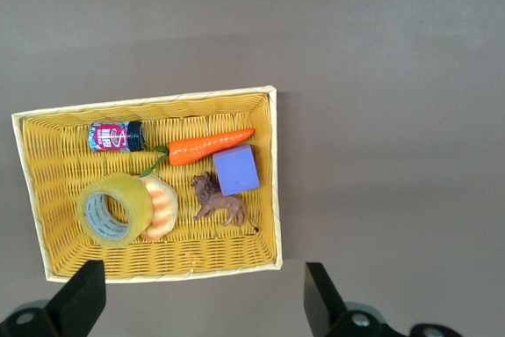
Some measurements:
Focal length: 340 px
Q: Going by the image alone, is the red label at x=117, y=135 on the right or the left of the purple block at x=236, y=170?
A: Left
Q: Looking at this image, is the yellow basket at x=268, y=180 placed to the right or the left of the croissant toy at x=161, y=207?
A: Right
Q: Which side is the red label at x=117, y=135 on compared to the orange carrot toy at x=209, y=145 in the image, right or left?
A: Left
